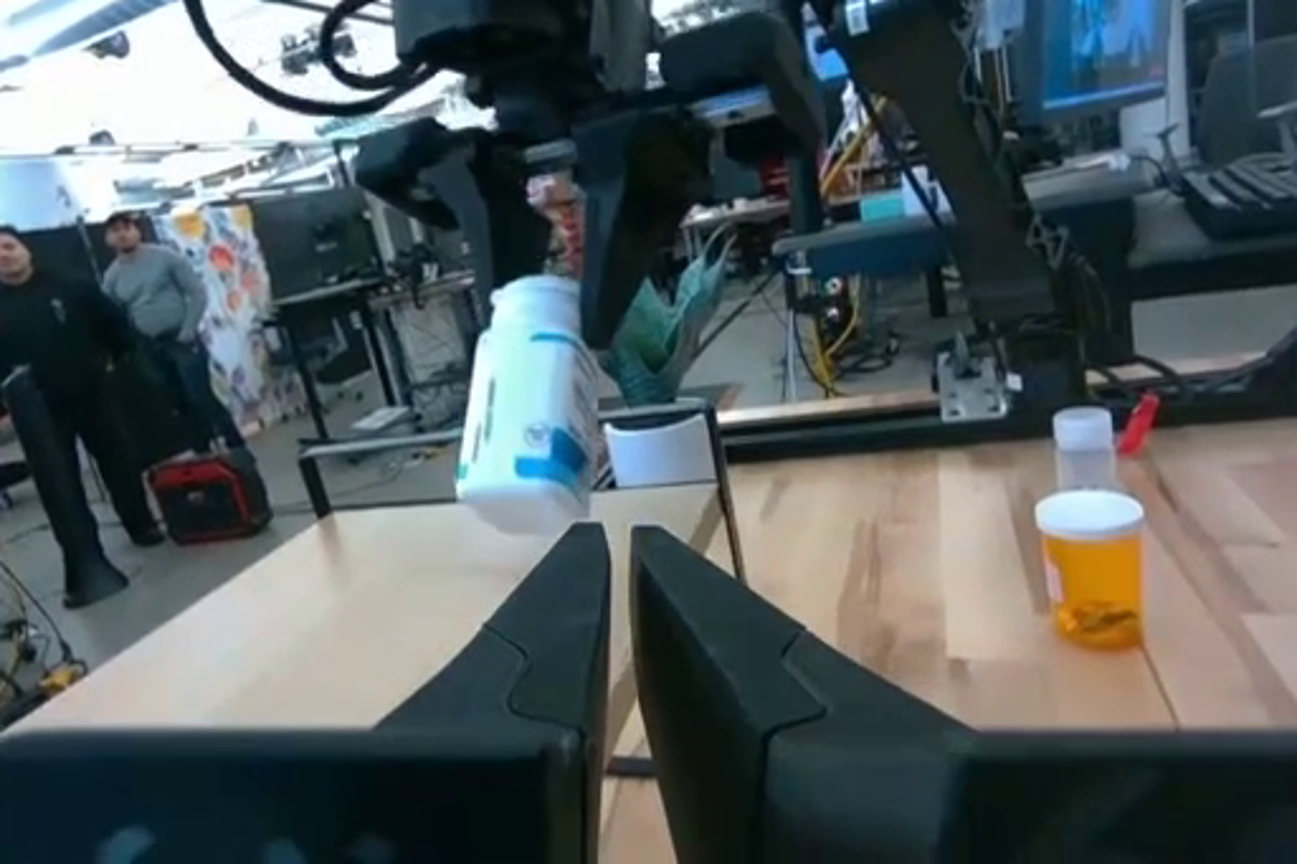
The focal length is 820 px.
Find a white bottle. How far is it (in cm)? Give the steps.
Location: (533, 381)
Edges: (517, 534), (548, 277)
Apparent size = sqrt((548 - 517)**2 + (534 - 277)**2) = 259 px
Real size ~ 8.4 cm
Depth = focal length * real size / apparent size = 820 * 8.4 / 259 = 26.6 cm
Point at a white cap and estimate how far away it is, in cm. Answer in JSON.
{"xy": [1080, 513], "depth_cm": 34.9}
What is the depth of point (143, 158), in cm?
425.4
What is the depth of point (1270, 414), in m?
0.499
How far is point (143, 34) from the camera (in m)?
4.147
